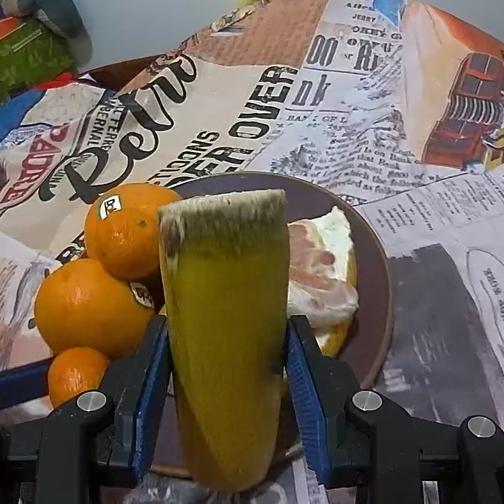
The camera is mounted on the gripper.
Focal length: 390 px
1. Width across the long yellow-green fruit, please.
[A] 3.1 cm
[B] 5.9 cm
A
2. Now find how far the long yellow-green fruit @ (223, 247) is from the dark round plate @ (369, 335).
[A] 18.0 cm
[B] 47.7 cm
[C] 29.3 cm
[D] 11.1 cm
D
